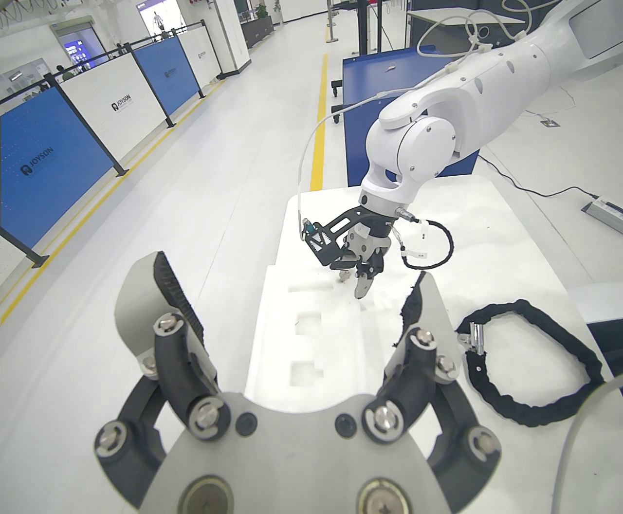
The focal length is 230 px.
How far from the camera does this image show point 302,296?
49.2 cm

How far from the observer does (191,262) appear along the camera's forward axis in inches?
61.05

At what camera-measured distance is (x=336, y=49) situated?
4.589 m

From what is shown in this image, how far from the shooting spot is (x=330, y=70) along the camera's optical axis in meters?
3.730

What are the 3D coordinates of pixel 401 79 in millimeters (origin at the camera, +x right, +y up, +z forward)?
(346, 605, 743)

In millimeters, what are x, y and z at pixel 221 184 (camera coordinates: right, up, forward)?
(-708, 704, 2130)

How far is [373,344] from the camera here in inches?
16.87

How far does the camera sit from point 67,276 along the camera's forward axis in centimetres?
174.2

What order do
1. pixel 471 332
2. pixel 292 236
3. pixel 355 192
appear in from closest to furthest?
1. pixel 471 332
2. pixel 292 236
3. pixel 355 192

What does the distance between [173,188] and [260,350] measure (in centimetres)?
237.2

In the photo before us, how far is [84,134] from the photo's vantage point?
7.805 ft

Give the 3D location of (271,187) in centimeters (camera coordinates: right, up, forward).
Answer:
(-22.3, 61.6, 193.6)

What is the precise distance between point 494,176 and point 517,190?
184 millimetres

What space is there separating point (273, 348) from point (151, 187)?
2646mm

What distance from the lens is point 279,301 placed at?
49.8 centimetres

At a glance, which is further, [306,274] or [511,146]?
[511,146]

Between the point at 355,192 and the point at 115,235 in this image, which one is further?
the point at 115,235

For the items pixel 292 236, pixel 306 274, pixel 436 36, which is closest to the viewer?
pixel 306 274

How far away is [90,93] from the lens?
7.850 ft

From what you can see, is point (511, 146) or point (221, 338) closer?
point (221, 338)

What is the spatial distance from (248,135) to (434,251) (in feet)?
9.204

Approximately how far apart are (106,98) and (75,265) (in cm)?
218.3

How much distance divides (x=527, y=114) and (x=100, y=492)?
3813mm
